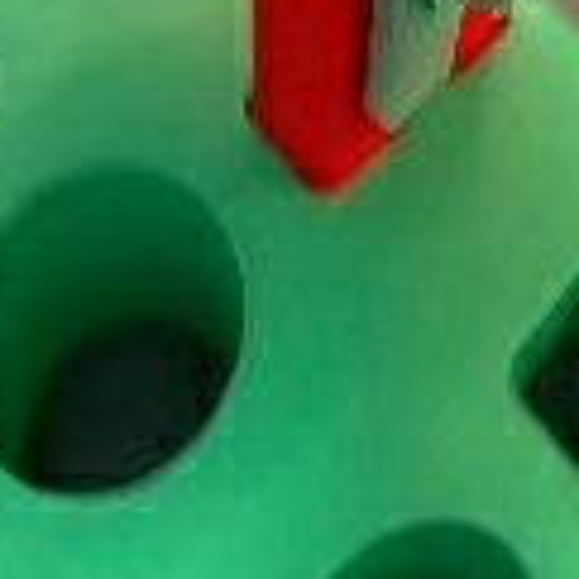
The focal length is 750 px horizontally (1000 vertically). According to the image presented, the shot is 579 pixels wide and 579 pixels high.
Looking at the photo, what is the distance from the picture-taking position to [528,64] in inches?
6.81

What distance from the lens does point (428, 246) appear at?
15.2 centimetres

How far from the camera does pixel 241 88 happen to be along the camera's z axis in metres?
0.166

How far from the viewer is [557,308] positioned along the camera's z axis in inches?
6.06

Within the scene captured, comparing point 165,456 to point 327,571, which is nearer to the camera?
point 327,571

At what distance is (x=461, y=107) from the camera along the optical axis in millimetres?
167

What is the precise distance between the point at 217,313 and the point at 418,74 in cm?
6.9

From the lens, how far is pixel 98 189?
16.0cm

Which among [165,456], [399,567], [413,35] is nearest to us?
[413,35]

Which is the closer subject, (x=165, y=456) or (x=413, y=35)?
(x=413, y=35)

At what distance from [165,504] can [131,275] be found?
63mm

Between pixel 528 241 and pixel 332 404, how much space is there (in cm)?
5.0

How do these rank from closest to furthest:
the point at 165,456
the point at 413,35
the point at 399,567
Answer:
1. the point at 413,35
2. the point at 399,567
3. the point at 165,456

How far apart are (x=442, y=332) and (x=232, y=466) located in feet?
0.145

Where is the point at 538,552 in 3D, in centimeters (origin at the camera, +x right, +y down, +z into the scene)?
(4.2, 3.3, 12.9)

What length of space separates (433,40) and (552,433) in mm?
92

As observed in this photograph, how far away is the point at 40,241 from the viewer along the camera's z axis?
160 mm

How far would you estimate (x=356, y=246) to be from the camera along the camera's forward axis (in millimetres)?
151

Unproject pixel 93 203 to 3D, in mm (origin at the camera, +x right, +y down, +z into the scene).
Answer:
(-42, -14, 162)

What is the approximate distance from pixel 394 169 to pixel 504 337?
0.115 ft

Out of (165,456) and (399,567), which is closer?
(399,567)

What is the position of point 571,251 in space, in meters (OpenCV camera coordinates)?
(0.058, -0.006, 0.153)

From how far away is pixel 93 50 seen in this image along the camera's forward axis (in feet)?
0.550
